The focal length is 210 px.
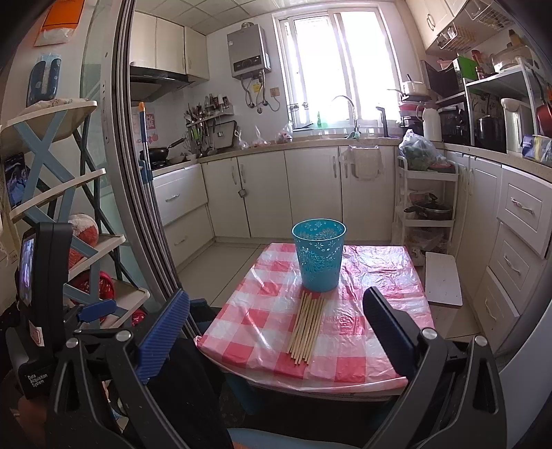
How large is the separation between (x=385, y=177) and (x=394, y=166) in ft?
0.317

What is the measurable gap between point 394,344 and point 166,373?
15.75 inches

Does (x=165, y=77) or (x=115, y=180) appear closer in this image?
(x=115, y=180)

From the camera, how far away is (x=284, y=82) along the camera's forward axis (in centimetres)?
161.9

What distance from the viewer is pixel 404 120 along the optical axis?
54.51 inches

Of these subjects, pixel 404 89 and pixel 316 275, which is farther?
pixel 404 89

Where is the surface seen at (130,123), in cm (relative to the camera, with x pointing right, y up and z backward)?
(-40.5, 30.1, -43.3)

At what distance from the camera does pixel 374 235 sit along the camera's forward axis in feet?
4.612

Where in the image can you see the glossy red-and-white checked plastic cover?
(376,342)

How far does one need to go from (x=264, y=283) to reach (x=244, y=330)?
0.595ft

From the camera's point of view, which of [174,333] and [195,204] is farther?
[195,204]

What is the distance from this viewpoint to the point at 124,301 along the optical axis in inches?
17.12

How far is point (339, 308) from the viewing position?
0.462 metres

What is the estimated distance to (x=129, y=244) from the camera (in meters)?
0.556

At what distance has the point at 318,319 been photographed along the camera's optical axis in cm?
44.1

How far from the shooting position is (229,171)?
5.156 ft

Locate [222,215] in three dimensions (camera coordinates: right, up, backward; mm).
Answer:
(-456, 138, -1764)

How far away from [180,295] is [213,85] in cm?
238.2
